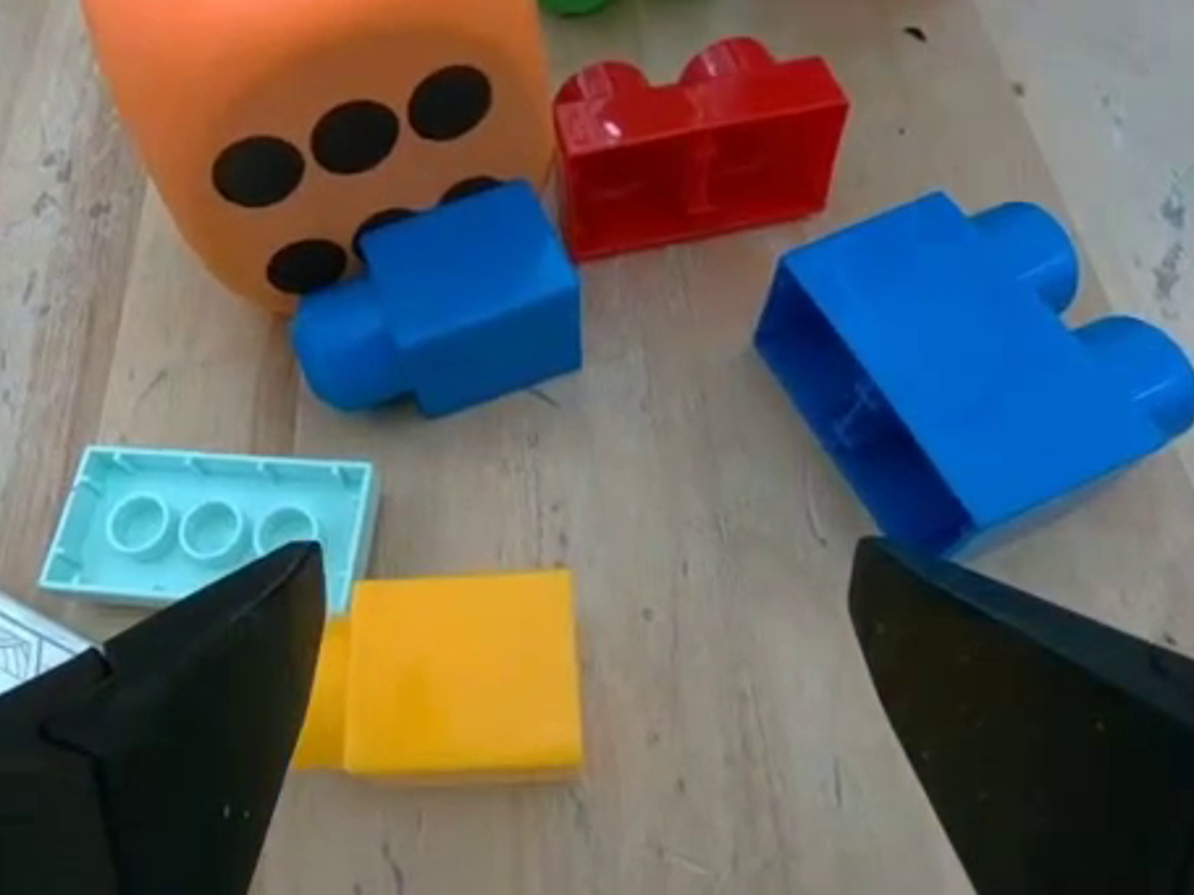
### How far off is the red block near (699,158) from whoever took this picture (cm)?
approx. 18.8 centimeters

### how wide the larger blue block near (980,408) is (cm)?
approx. 5.8 centimeters

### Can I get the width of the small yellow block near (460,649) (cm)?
approx. 3.7 centimeters

